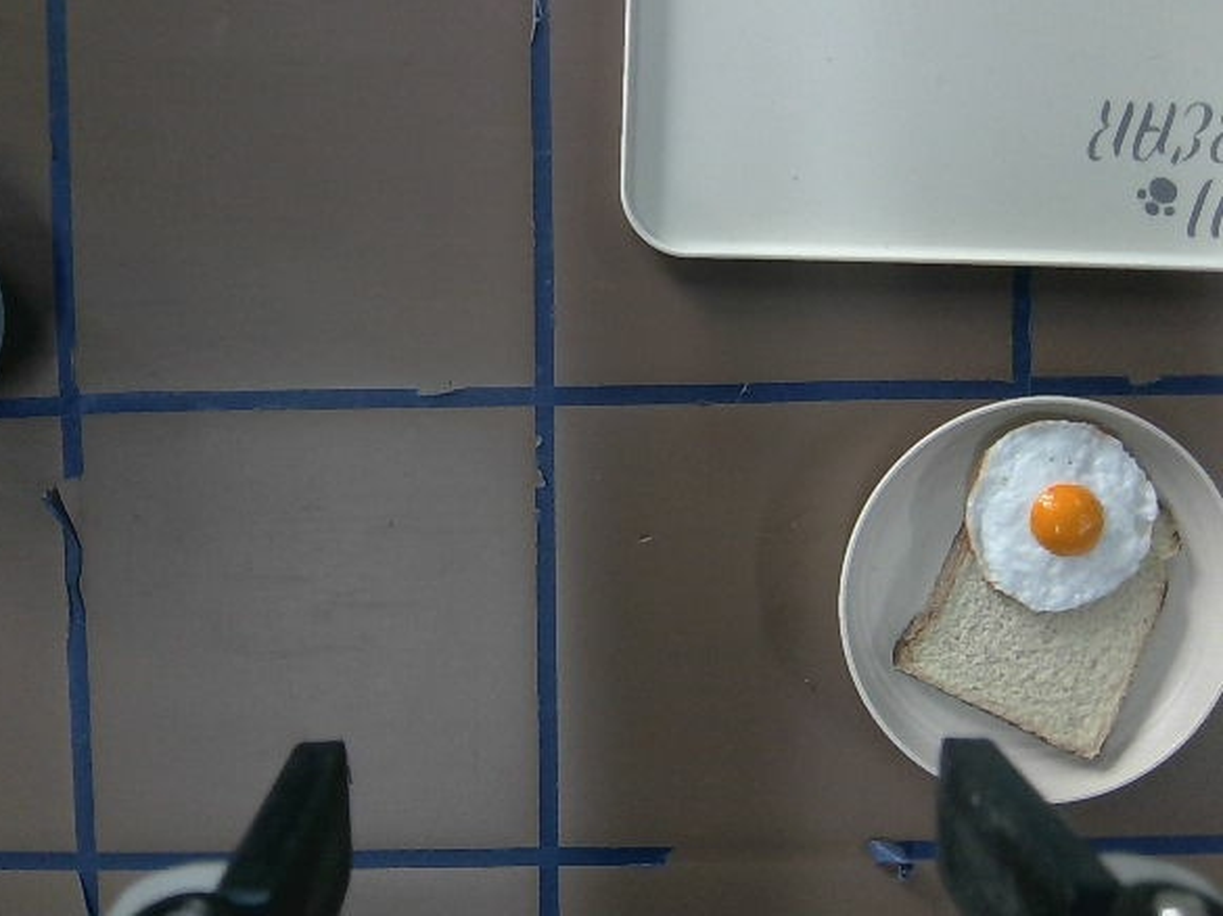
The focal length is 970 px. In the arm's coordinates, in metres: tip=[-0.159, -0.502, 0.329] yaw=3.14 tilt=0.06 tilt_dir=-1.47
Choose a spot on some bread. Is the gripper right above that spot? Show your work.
Bread: pixel (1052, 674)
Where the gripper would land: (589, 502)
Offset right in the picture ≈ 0.228 m
Offset up in the picture ≈ -0.085 m
Picture right, in the arm's axes = (cos(yaw), sin(yaw)) = (cos(3.14), sin(3.14)) = (-1.000, 0.002)
Picture up, in the arm's axes = (-sin(yaw), cos(yaw)) = (-0.002, -1.000)
Move = offset right · picture right + offset up · picture up = 0.228 · (-1.000, 0.002) + (-0.085) · (-0.002, -1.000) = (-0.228, 0.085) m
Target = tip + move = (-0.159, -0.502) + (-0.228, 0.085) = (-0.387, -0.417) m
Length of the move = √((-0.228)² + 0.085²) = 0.243 m
Lined up (within 0.02 m)? 0.243 ≥ 0.02, so no
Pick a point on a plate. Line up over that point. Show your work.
Plate: pixel (910, 519)
Where the gripper would land: (589, 502)
Offset right in the picture ≈ 0.162 m
Offset up in the picture ≈ -0.010 m
Picture right, in the arm's axes = (cos(yaw), sin(yaw)) = (cos(3.14), sin(3.14)) = (-1.000, 0.002)
Picture up, in the arm's axes = (-sin(yaw), cos(yaw)) = (-0.002, -1.000)
Move = offset right · picture right + offset up · picture up = 0.162 · (-1.000, 0.002) + (-0.010) · (-0.002, -1.000) = (-0.162, 0.010) m
Target = tip + move = (-0.159, -0.502) + (-0.162, 0.010) = (-0.321, -0.492) m
Length of the move = √((-0.162)² + 0.010²) = 0.162 m
Lined up already (within 0.02 m)? 0.162 ≥ 0.02, so no
